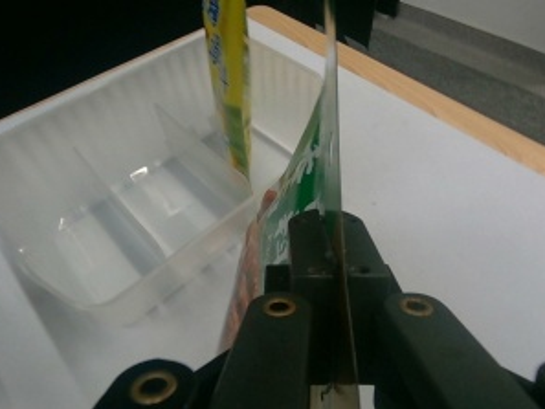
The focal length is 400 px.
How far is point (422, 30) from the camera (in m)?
1.74
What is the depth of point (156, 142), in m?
0.37
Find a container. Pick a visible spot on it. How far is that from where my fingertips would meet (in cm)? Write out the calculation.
Where the fingertips would meet: pixel (318, 250), depth ~ 11.2 cm
Container: pixel (118, 202), depth ~ 34.1 cm
Forward = object depth - fingertip depth = 34.1 - 11.2 = 22.9 cm
Right of the fingertips ~ -15.3 cm
Down from the fingertips ~ -2.4 cm
Distance = sqrt(forward**2 + right**2 + down**2) = sqrt(22.9**2 + (-15.3)**2 + (-2.4)**2) = 27.6 cm
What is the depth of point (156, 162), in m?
0.38
